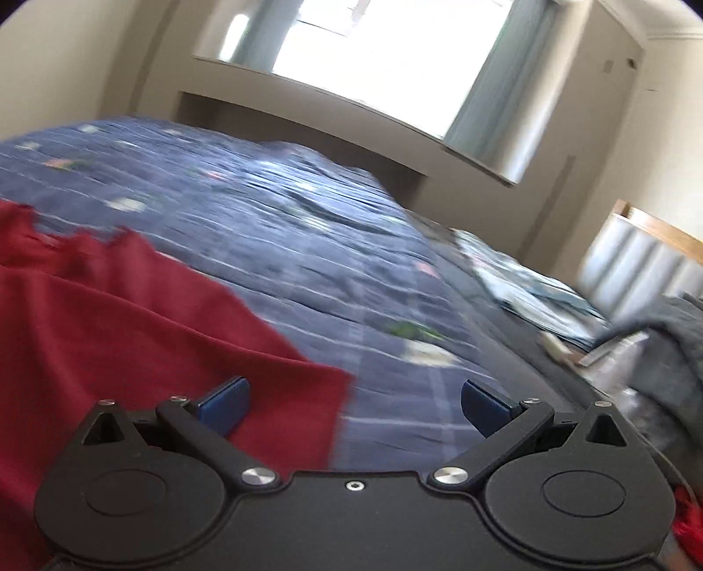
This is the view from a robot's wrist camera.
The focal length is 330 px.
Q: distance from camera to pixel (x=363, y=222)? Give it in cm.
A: roughly 56.3 centimeters
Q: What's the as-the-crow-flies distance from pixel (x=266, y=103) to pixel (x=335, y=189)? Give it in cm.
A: roughly 103.1 centimeters
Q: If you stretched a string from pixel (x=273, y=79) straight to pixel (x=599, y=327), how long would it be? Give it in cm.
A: roughly 170.2 centimeters
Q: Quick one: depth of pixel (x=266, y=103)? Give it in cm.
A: roughly 136.4 centimeters
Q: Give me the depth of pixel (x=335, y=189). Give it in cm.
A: roughly 73.7 centimeters
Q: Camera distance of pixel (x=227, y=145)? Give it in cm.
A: roughly 85.5 centimeters
